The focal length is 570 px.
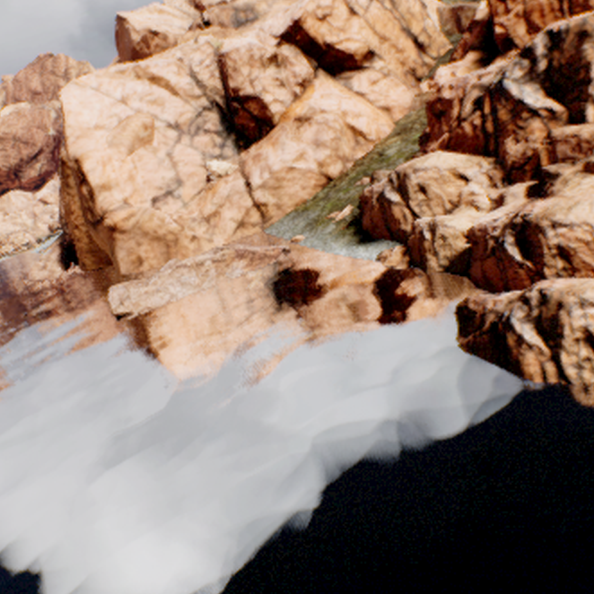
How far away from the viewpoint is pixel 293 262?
3837cm

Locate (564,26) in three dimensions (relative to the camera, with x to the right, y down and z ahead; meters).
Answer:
(13.08, -13.48, 28.73)

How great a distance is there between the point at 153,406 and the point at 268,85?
143 feet

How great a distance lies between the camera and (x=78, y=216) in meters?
56.9

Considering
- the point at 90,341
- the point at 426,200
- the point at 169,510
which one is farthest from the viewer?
the point at 90,341

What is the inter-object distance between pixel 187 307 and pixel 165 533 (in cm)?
2081

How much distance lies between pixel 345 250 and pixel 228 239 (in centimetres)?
1766

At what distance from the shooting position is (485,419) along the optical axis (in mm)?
16826

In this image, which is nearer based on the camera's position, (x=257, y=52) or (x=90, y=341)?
(x=90, y=341)

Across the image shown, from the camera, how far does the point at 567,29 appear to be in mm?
28511

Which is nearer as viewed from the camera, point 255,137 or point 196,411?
point 196,411

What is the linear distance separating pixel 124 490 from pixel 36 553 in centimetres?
297

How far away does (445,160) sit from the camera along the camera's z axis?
3213 centimetres

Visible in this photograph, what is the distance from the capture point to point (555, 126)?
2775 cm

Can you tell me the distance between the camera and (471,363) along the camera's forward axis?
1985cm

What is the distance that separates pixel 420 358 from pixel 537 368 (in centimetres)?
419

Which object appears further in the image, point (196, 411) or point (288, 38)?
point (288, 38)

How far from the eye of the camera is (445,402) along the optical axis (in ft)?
59.4

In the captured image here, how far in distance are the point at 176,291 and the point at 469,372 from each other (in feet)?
77.2

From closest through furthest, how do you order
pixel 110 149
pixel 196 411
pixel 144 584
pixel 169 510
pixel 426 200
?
pixel 144 584 → pixel 169 510 → pixel 196 411 → pixel 426 200 → pixel 110 149

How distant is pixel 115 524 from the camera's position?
1686 centimetres

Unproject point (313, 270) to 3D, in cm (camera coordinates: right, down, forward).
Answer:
(84, -176, 3546)

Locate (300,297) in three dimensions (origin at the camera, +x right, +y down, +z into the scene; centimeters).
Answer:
(5, -10, 3124)
